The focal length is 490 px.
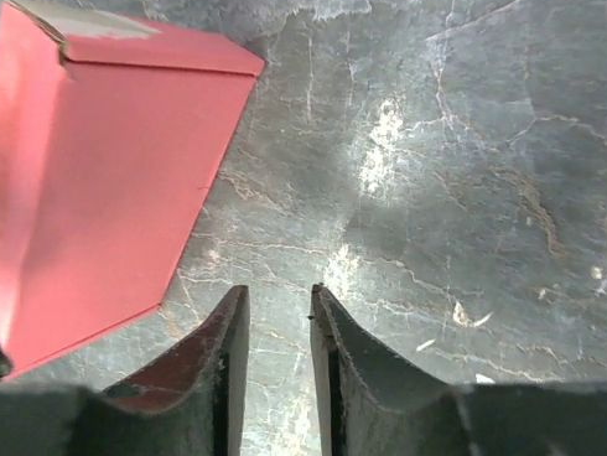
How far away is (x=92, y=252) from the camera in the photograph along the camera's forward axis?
0.518 ft

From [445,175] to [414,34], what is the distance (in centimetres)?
4.4

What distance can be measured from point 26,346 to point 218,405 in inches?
4.15

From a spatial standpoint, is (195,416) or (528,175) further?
(528,175)

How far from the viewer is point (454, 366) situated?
6.67 inches

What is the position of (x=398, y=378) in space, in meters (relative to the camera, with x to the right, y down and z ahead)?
(0.016, 0.025, 0.080)

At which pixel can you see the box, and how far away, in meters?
(89,177), 0.137 meters

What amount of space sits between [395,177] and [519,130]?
0.040 m

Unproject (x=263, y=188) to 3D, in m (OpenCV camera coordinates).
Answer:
(-0.016, -0.015, 0.189)

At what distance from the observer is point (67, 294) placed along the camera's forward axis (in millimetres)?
160

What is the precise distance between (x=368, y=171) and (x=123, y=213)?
0.276 feet

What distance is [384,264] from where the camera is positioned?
6.80 inches

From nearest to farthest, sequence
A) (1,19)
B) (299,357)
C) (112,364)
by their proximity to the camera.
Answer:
(1,19)
(299,357)
(112,364)

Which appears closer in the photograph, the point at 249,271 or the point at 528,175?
the point at 528,175

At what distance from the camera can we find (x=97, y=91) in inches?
4.75

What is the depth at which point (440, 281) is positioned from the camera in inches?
6.48

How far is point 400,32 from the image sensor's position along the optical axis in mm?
152

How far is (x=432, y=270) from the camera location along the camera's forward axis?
0.165 metres
